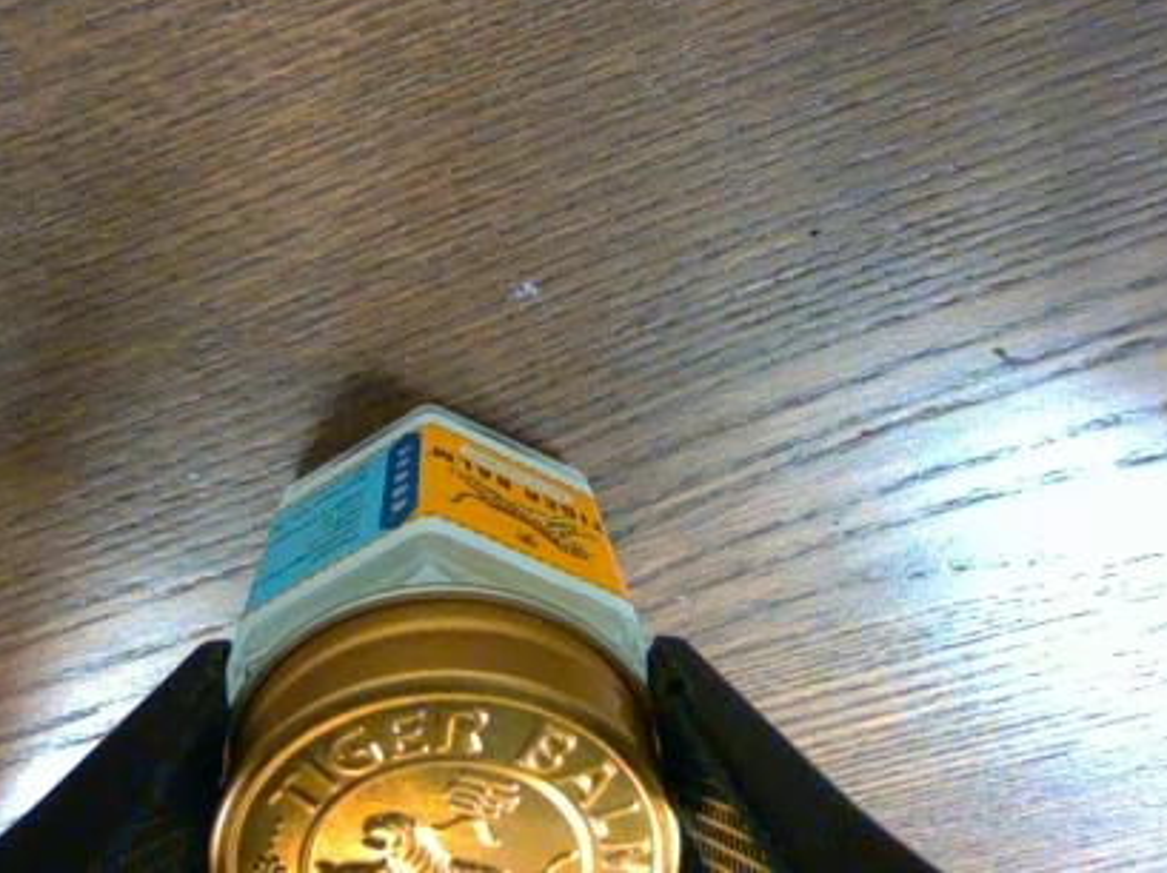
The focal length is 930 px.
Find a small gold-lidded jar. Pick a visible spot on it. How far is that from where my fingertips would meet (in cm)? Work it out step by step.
Where the fingertips would meet: at (445, 689), depth ≈ 9.5 cm
Small gold-lidded jar: at (440, 754), depth ≈ 7.7 cm
Ahead = object depth - fingertip depth = 7.7 - 9.5 = -1.8 cm
Right of the fingertips ≈ 0.0 cm
Down from the fingertips ≈ -0.1 cm
Distance = sqrt(ahead^2 + right^2 + down^2) = sqrt((-1.8)^2 + 0.0^2 + (-0.1)^2) = 1.8 cm
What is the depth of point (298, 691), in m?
0.079
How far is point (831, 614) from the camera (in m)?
0.131
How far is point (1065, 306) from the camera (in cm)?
11.8
